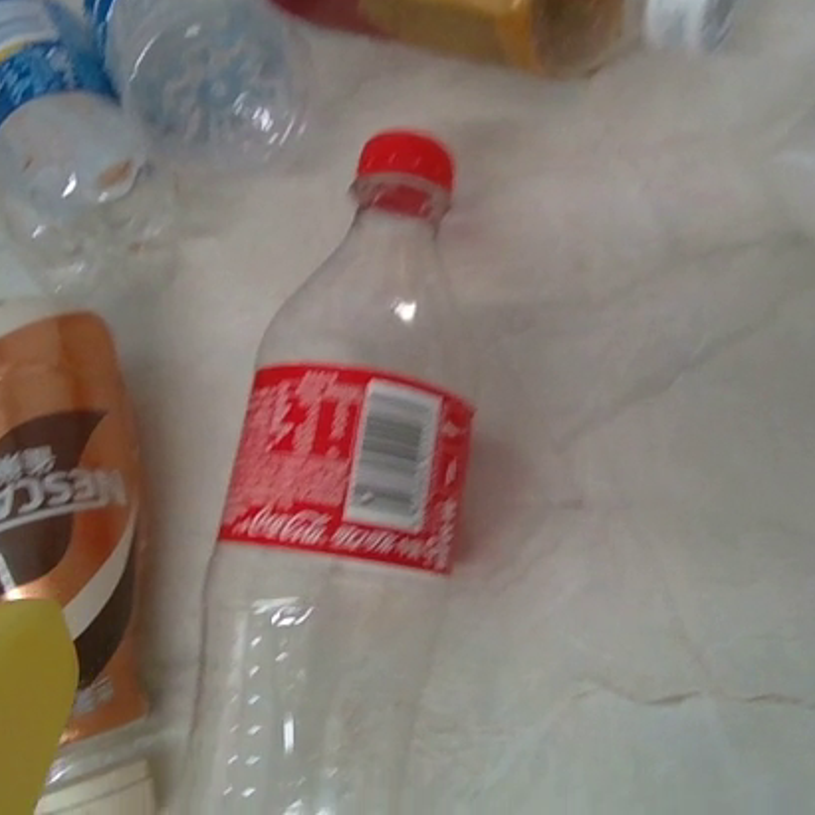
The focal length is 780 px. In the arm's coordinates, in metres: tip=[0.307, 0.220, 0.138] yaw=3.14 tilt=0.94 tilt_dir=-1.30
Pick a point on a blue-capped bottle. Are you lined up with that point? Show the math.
Blue-capped bottle: pixel (78, 189)
Going straight down, the gripper lands at: (624, 667)
Error right in the picture ≈ -0.158 m
Error up in the picture ≈ 0.151 m
Picture right, in the arm's axes = (cos(yaw), sin(yaw)) = (cos(3.14), sin(3.14)) = (-1.000, 0.002)
Picture up, in the arm's axes = (-sin(yaw), cos(yaw)) = (-0.002, -1.000)
Move = error right × picture right + error up × picture up = -0.158 × (-1.000, 0.002) + 0.151 × (-0.002, -1.000) = (0.158, -0.151) m
Target = tip + move = (0.307, 0.220) + (0.158, -0.151) = (0.465, 0.069) m
Length of the move = √(0.158² + (-0.151)²) = 0.219 m
Lined up (within 0.02 m)? 0.219 ≥ 0.02, so no
